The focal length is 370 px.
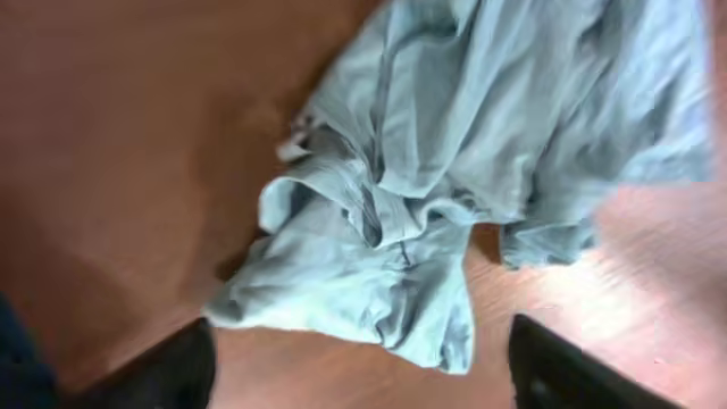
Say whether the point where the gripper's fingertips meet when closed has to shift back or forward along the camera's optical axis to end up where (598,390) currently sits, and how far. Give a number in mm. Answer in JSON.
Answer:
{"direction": "back", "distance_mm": 35}

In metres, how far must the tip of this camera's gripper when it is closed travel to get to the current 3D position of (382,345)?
0.201

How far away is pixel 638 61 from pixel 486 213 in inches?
6.77

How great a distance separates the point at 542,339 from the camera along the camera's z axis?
0.254 ft

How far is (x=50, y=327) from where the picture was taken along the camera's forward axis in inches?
9.63

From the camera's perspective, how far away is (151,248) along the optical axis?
250mm

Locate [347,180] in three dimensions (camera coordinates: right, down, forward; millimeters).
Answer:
(-12, -17, 251)

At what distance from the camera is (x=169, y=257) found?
25.3cm

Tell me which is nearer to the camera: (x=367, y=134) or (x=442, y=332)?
(x=367, y=134)

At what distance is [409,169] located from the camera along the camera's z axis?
260 mm

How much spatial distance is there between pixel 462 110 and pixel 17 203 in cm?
30.3

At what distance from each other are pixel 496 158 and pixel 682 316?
0.231 meters

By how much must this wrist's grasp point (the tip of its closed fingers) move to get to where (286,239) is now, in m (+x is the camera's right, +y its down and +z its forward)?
(-0.052, -0.011, 0.152)

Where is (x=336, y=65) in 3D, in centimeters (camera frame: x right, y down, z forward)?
(-2.0, -9.6, 25.3)

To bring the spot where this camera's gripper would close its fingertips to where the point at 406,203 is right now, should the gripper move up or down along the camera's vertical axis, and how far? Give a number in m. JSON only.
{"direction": "up", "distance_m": 0.035}

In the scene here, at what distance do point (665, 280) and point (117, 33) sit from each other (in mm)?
463

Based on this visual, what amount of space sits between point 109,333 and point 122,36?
0.198 metres

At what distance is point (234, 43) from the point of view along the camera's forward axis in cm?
24.7

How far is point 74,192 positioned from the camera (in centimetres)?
24.0

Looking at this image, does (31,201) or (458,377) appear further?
(458,377)

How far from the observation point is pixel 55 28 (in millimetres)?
230

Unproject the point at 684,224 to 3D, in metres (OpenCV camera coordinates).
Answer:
(0.276, 0.017, 0.315)

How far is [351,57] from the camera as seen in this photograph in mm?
252

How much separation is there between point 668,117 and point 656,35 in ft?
0.215

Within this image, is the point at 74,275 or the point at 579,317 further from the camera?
the point at 579,317
